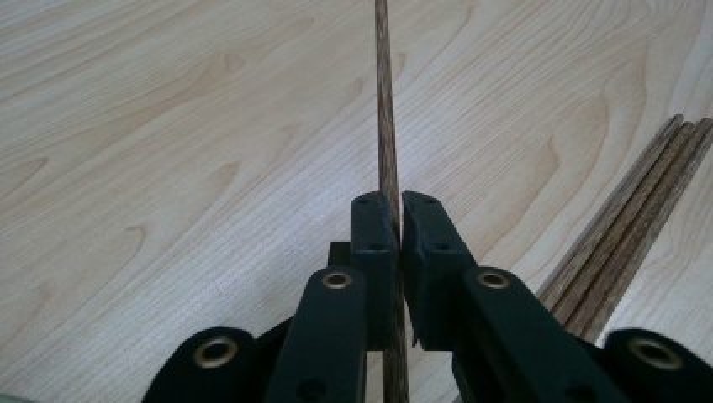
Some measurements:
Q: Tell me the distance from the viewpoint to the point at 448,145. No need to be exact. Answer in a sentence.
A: It's roughly 19 cm from the lens.
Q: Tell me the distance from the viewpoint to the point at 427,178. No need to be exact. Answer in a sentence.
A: It's roughly 18 cm from the lens.
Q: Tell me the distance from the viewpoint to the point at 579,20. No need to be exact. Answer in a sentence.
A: It's roughly 24 cm from the lens.
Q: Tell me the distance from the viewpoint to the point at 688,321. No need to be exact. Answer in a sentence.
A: It's roughly 15 cm from the lens.
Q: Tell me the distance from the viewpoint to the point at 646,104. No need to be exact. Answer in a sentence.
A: It's roughly 21 cm from the lens.
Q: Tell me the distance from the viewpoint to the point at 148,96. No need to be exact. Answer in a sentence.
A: It's roughly 19 cm from the lens.
